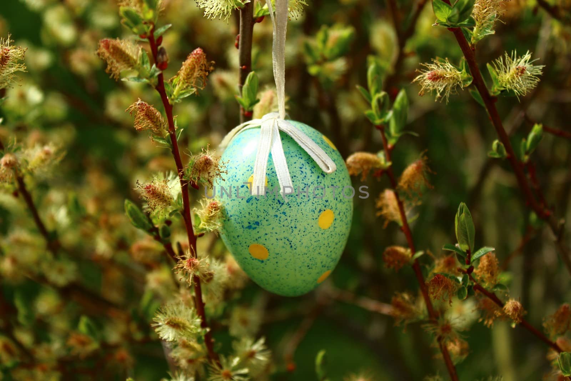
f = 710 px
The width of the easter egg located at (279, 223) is 0.05 m.
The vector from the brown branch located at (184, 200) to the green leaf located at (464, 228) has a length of 0.09 m.
